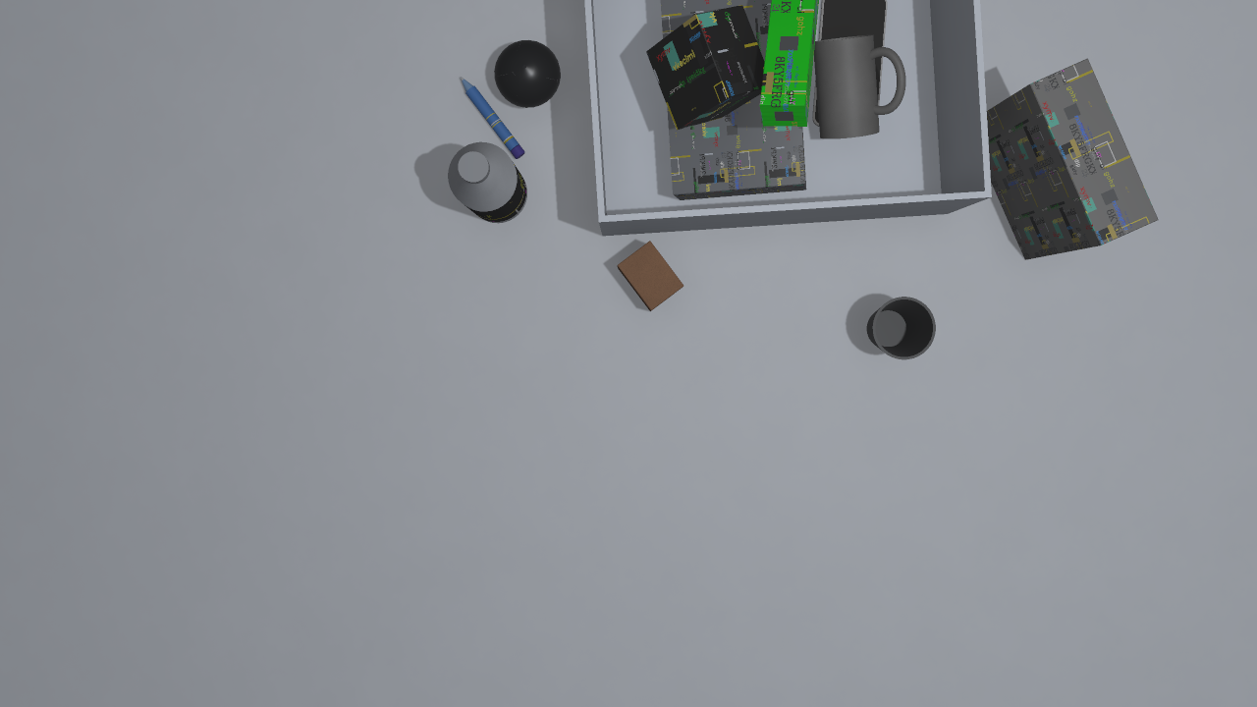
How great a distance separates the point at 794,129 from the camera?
1.31m

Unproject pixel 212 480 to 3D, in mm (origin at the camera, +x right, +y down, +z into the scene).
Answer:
(-483, 148, 1399)

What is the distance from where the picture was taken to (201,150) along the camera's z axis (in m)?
1.39

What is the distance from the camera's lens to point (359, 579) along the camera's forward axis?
55.15 inches

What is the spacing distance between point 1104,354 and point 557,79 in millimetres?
704

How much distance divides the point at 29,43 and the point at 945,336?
111.1cm

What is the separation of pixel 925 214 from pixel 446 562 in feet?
2.24

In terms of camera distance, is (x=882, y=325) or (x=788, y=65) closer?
(x=788, y=65)

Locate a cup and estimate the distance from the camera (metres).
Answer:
(902, 328), 1.392 metres

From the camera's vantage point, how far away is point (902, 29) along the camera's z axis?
138.8 centimetres

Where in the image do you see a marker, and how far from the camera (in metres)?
[493,120], 1.379 metres

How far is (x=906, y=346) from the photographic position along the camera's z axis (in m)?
1.36

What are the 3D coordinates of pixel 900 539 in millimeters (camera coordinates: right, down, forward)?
(315, 216, 1400)

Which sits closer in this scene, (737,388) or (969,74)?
(969,74)

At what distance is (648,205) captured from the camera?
4.565 feet

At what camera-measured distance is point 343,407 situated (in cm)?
139.8

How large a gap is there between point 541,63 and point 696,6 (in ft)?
0.59

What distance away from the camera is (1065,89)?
1.17 metres

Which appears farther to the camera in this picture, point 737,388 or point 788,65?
point 737,388
